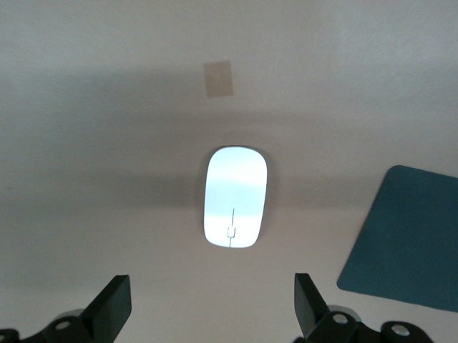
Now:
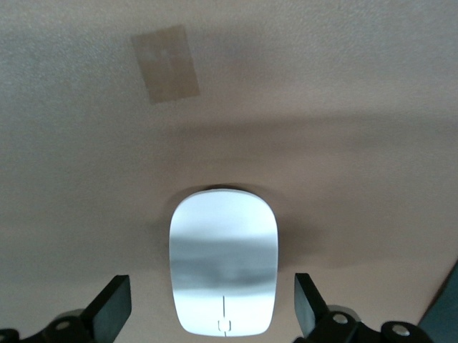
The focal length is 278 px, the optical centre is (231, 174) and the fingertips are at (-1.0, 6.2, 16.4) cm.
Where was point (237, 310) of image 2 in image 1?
[238, 224]
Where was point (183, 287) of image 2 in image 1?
[210, 209]
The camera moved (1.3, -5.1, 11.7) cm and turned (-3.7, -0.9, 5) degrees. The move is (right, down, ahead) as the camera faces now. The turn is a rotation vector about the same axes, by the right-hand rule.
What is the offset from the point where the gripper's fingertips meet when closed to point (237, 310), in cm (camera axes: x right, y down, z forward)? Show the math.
Match in image 1: (238, 224)
Lens distortion: small
With the camera's turn undone = (238, 224) rotated by (3.7, 0.9, -5) degrees = (246, 205)
Parallax in y = 205 - 310 = -105 px
Pixels from centre = 205 - 174 = 31 px
Depth = (focal length * move down - pixels from centre * move ahead) / parallax = (278 * (-5.1) - 31 * 11.7) / (-105) = (-1417.8 - 362.7) / (-105) = -1780.5 / (-105) = 17.0 cm
Right of the camera = (x - centre x) * depth / focal length = (237 - 231) * 17.0 / 278 = 0.4 cm
Down from the camera = (y - centre y) * depth / focal length = (310 - 174) * 17.0 / 278 = 8.3 cm
Offset = (right, down, depth) - fingertips = (0.4, 8.3, 17.0) - (-1.0, 6.2, 16.4) = (1.4, 2.1, 0.6) cm
Between the fingers? no
